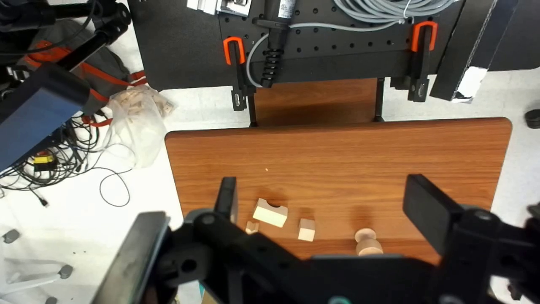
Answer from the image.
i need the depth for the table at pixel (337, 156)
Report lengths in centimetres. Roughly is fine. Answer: 56 centimetres
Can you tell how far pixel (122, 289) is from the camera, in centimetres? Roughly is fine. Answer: 8 centimetres
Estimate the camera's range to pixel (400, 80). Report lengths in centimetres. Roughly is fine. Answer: 50 centimetres
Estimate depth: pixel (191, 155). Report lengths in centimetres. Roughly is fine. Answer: 59 centimetres
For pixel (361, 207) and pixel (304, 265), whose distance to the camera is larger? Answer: pixel (361, 207)
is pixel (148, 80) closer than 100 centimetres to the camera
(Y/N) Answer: Y
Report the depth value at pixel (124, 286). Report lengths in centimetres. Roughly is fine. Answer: 8 centimetres
